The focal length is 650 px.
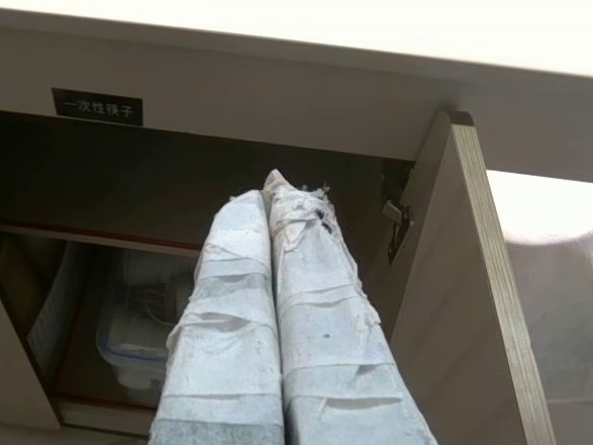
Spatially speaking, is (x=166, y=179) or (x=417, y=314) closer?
(x=417, y=314)

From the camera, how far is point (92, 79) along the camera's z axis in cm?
45.1

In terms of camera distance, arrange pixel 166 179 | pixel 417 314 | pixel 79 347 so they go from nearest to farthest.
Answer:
pixel 417 314
pixel 166 179
pixel 79 347

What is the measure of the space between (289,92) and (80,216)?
45.9 centimetres

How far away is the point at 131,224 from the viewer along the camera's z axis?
813 millimetres

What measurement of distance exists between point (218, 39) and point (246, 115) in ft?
0.249

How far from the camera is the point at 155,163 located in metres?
0.875

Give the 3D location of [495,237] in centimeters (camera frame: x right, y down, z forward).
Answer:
(11.3, 0.9, 39.2)

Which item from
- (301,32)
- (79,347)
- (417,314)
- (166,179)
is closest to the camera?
(301,32)

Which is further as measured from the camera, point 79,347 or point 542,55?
point 79,347

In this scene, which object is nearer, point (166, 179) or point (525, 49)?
point (525, 49)

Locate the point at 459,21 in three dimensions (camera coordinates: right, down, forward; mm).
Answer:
(102, -128, 436)

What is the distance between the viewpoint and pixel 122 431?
113.2 centimetres

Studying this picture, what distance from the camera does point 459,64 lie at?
415 millimetres

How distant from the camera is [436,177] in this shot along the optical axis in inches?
17.89

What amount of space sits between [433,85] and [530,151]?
3.74 inches

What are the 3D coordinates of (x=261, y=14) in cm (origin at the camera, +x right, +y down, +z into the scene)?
(-2.3, -13.0, 41.5)

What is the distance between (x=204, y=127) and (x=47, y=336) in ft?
2.208

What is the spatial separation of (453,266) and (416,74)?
0.123 metres

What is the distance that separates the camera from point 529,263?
2.368ft

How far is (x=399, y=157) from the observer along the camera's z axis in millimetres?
504

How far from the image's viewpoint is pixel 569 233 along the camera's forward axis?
723mm

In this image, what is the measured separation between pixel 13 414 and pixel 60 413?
0.081 meters
